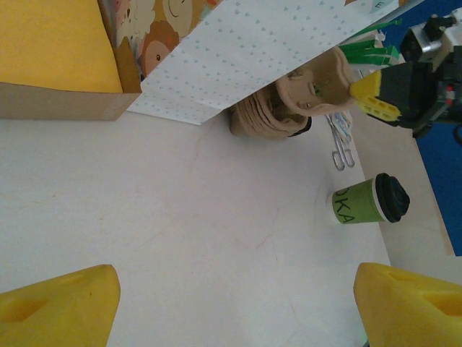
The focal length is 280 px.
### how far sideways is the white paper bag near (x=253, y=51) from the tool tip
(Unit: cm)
right by 1.6 cm

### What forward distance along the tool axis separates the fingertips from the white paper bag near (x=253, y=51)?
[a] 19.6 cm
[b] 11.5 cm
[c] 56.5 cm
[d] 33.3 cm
[a] 19.6 cm

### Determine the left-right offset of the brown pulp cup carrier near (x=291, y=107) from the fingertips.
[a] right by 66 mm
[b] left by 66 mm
[a] right by 66 mm

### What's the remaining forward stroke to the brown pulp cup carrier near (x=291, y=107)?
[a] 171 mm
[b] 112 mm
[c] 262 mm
[c] 262 mm

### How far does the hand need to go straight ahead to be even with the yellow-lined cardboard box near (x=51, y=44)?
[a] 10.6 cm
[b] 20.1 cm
[b] 20.1 cm

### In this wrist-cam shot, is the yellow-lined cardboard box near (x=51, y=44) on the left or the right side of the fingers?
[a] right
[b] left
[b] left

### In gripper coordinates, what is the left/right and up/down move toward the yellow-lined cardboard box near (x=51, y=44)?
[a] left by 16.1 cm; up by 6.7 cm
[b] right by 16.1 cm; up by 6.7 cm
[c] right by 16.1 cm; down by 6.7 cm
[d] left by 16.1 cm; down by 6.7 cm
[a] left by 16.1 cm; up by 6.7 cm

